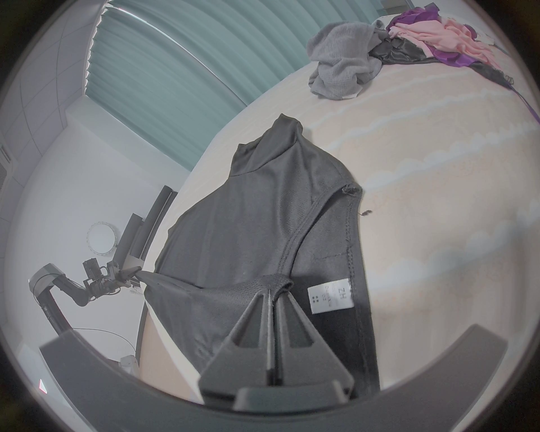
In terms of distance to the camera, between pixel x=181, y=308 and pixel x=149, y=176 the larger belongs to pixel x=149, y=176.
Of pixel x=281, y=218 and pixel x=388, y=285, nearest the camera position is pixel x=388, y=285.
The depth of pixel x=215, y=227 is 244 mm.
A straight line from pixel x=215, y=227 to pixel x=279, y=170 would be 144 mm long.
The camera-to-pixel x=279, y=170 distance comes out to 192 mm.
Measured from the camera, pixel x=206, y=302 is 162 mm away.
